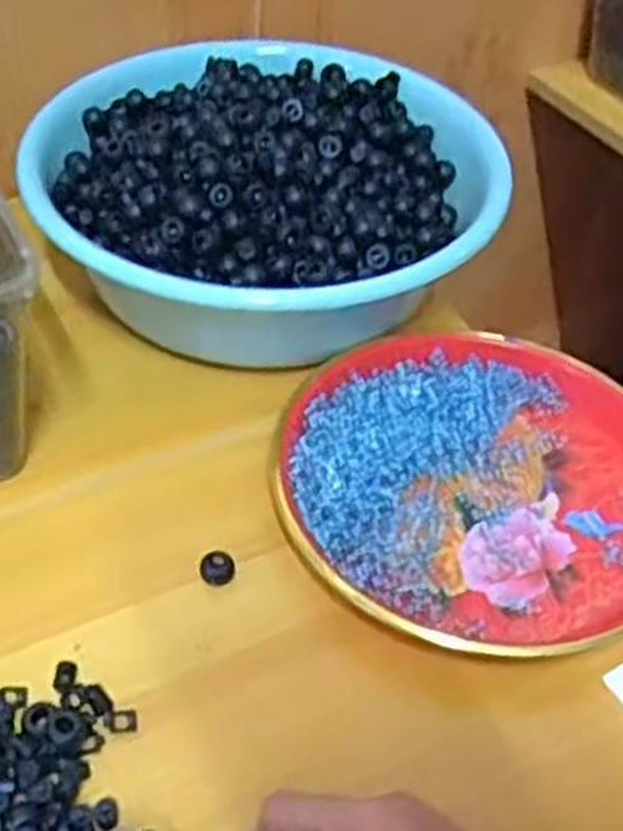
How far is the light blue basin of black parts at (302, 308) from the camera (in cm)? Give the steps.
Opposite edges: (18, 192), (514, 192)
Real size: about 32.8 cm
Apparent size = 514 - 18 = 496 px
Focal length: about 980 px
Distance = focal length * real size / apparent size = 980 * 32.8 / 496 = 64.8 cm
